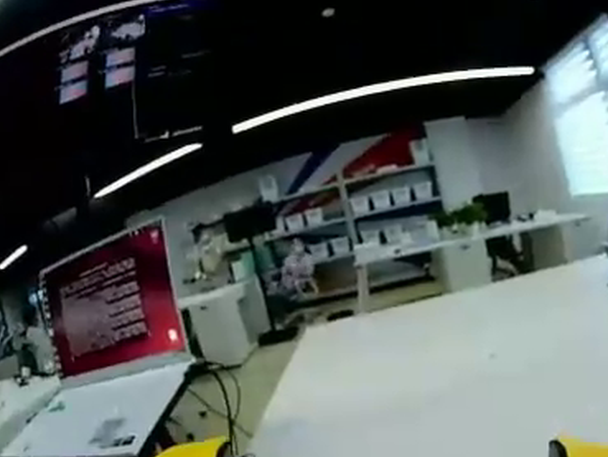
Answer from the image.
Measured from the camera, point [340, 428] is 1.7 ft away.
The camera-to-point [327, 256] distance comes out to 19.3 ft.
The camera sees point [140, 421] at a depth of 1.2 ft.
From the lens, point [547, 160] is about 13.4 ft away.
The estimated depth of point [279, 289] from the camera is 16.6 ft.
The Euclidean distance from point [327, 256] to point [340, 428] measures 17.6 ft.
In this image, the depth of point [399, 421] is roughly 1.6 ft.
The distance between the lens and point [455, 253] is 10.0 ft.
